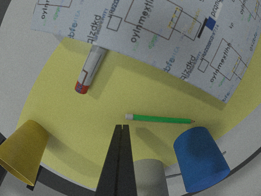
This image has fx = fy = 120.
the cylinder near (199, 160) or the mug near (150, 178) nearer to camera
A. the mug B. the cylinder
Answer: B. the cylinder
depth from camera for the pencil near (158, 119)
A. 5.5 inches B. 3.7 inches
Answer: A. 5.5 inches
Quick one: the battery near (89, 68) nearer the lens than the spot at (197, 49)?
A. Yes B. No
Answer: B. No
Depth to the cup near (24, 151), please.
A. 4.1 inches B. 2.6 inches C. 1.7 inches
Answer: A. 4.1 inches
